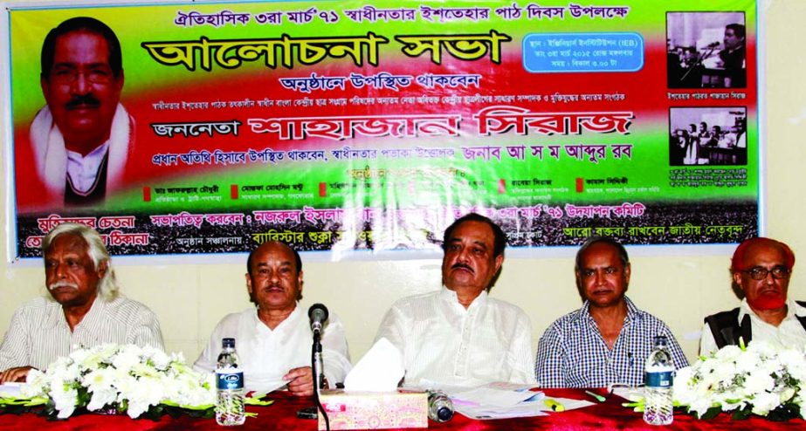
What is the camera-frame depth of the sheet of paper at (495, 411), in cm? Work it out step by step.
Edges: (454, 411), (547, 414)
Actual size across the view ≈ 31.0 cm
Apparent size = √((547 - 454)² + (414 - 411)²) = 93 px
Focal length ≈ 890 px
Distance from the camera = focal length × actual size / apparent size = 890 × 31.0 / 93 = 296.7 cm
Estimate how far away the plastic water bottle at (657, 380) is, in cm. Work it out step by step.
Edges: (661, 335), (657, 425)
Actual size across the view ≈ 29.2 cm
Apparent size = √((661 - 657)² + (425 - 335)²) = 90 px
Distance from the camera = focal length × actual size / apparent size = 890 × 29.2 / 90 = 288.8 cm
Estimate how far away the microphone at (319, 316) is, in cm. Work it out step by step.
Edges: (319, 303), (319, 332)
Actual size across the view ≈ 9.9 cm
Apparent size = 332 - 303 = 29 px
Distance from the camera = focal length × actual size / apparent size = 890 × 9.9 / 29 = 303.8 cm
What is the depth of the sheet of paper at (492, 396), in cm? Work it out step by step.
Edges: (449, 395), (529, 398)
Actual size across the view ≈ 28.6 cm
Apparent size = √((529 - 449)² + (398 - 395)²) = 80 px
Distance from the camera = focal length × actual size / apparent size = 890 × 28.6 / 80 = 318.2 cm
